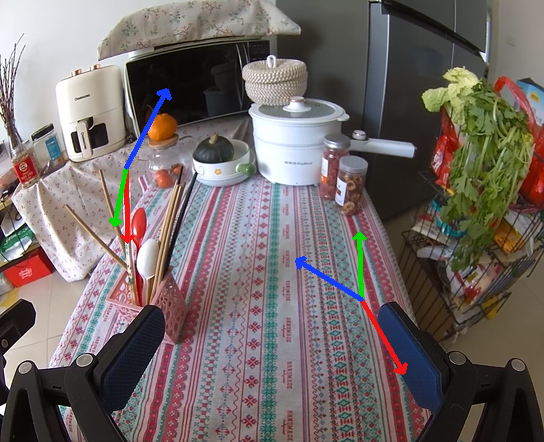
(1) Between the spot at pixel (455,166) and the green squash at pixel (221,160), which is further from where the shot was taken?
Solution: the green squash at pixel (221,160)
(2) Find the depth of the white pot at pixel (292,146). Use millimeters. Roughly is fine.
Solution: 543 mm
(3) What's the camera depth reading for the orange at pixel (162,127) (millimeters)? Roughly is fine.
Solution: 567 mm
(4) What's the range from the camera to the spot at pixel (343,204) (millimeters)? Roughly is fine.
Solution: 527 mm
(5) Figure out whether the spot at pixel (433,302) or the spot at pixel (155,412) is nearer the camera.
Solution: the spot at pixel (155,412)
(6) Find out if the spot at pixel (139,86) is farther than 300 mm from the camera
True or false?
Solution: true
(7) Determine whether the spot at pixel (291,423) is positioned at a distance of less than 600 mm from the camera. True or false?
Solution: true
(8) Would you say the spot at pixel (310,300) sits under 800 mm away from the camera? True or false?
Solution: true
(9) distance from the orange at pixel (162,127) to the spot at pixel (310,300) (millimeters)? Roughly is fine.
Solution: 543 mm
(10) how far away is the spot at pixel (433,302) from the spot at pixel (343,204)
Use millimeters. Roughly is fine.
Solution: 342 mm
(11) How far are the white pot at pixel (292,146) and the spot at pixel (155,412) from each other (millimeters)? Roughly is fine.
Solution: 562 mm
